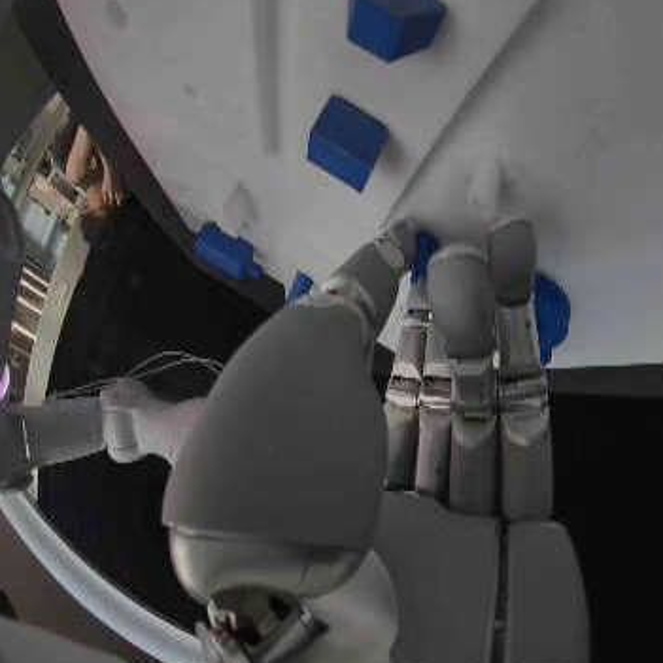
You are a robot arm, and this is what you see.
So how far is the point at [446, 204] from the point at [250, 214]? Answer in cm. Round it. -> 16 cm
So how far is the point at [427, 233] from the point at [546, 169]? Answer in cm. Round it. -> 6 cm
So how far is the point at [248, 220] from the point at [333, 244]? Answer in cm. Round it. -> 8 cm
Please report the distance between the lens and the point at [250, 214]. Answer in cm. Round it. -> 20 cm
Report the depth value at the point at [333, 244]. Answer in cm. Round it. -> 17 cm
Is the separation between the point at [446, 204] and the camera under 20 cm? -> Yep
